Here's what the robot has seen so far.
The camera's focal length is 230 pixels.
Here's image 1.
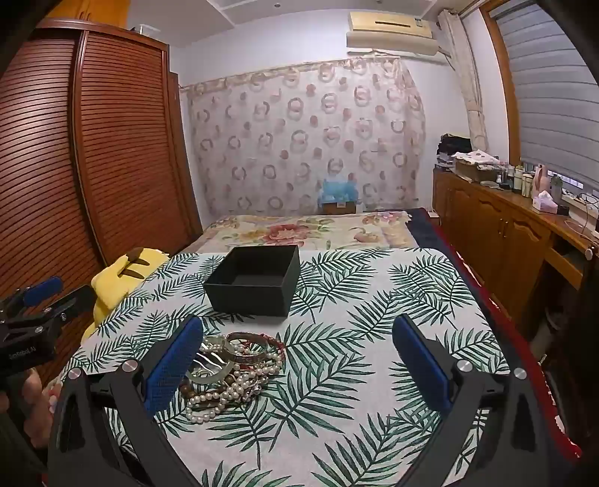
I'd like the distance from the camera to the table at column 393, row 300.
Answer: around 33 cm
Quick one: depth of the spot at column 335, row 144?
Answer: around 200 cm
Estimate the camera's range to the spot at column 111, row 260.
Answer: around 78 cm
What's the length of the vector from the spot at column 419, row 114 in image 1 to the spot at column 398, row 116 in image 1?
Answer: around 24 cm
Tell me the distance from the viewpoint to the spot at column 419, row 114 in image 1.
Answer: around 169 cm
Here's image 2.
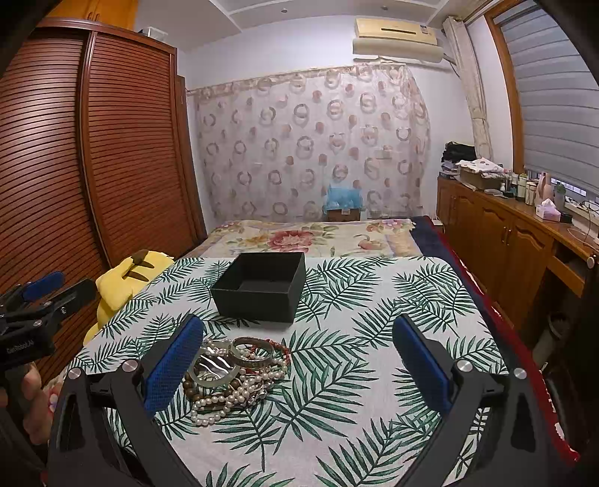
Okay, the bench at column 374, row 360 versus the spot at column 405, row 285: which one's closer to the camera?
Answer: the bench at column 374, row 360
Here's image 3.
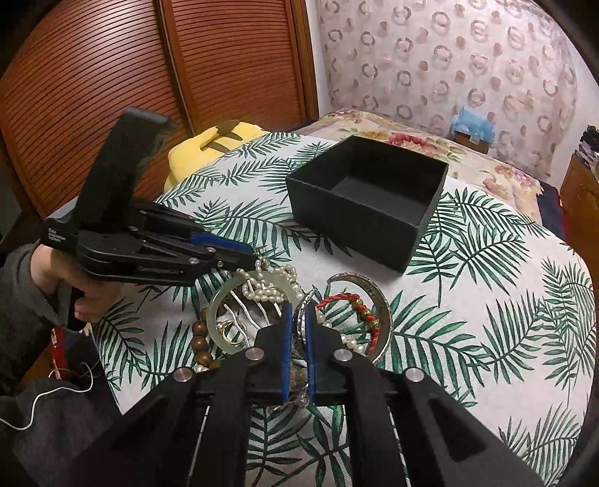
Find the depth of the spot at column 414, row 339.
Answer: around 15 cm
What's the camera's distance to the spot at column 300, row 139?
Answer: around 41 cm
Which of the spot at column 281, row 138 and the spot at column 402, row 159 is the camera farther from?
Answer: the spot at column 281, row 138
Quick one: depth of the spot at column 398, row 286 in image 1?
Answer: around 36 cm
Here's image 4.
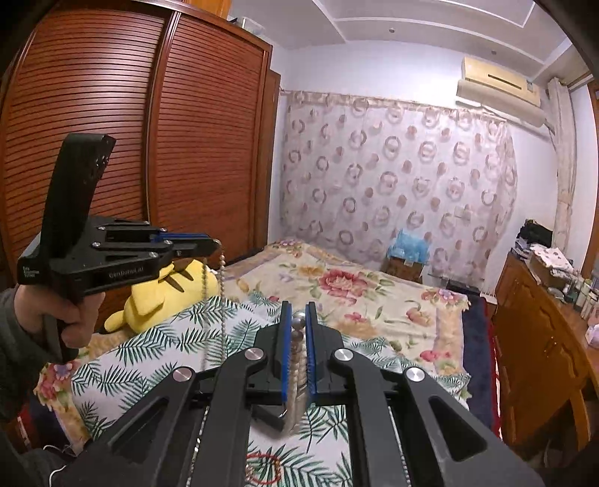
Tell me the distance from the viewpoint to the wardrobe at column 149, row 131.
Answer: around 69 cm
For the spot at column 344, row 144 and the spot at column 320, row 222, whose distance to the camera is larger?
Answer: the spot at column 320, row 222
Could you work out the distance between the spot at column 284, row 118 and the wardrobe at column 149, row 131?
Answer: around 177 cm
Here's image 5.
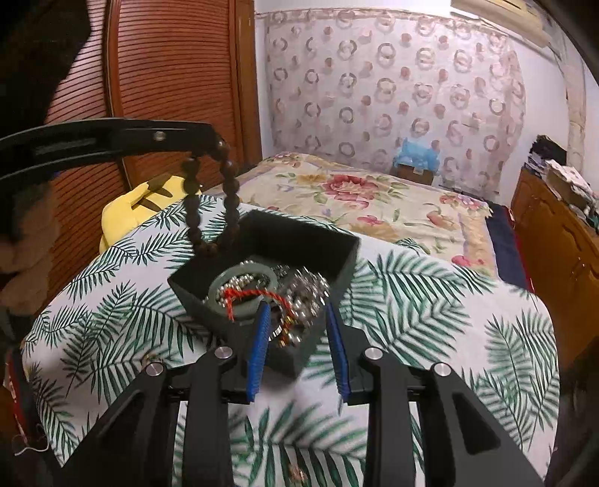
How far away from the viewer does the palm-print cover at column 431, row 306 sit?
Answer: around 21 cm
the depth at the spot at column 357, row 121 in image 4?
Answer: around 183 cm
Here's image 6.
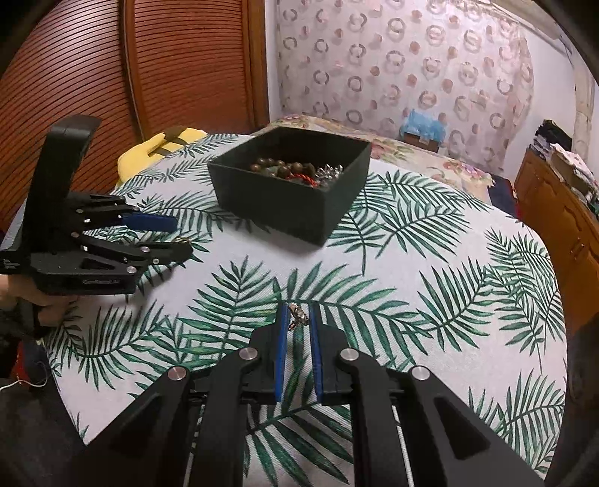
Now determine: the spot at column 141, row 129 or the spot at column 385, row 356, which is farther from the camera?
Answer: the spot at column 141, row 129
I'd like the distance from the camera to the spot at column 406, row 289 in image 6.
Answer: around 17 cm
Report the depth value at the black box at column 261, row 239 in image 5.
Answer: around 27 cm
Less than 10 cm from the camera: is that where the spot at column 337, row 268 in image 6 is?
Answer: no
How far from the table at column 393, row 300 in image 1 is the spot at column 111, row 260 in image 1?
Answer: around 109 cm
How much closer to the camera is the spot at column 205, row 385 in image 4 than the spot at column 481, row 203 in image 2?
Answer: 117 cm
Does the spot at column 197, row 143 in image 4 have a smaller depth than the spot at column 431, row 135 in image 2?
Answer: yes
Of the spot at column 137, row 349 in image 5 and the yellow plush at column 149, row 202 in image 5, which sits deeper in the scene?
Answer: the yellow plush at column 149, row 202 in image 5
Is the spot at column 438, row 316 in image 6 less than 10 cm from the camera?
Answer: no
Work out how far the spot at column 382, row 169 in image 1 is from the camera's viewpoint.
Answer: around 200 cm
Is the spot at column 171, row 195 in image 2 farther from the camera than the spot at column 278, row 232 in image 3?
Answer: yes
